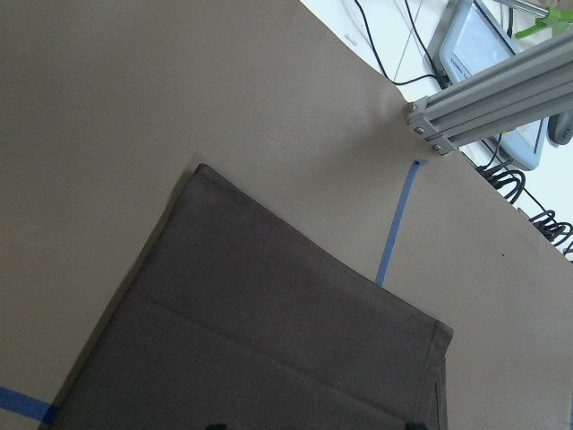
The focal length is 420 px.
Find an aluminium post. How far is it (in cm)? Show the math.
Location: (483, 107)
Edges: (487, 69), (513, 129)
Span in pixels = sqrt((513 - 487)^2 + (129 - 69)^2) = 65 px
Physical span ≈ 6.5 cm
Depth = focal length * physical span / span in pixels = 420 * 6.5 / 65 = 42.0 cm
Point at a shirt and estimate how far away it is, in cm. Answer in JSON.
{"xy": [269, 340], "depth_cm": 33.2}
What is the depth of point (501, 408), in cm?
48.3
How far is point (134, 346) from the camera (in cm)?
27.7
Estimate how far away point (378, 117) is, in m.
0.448
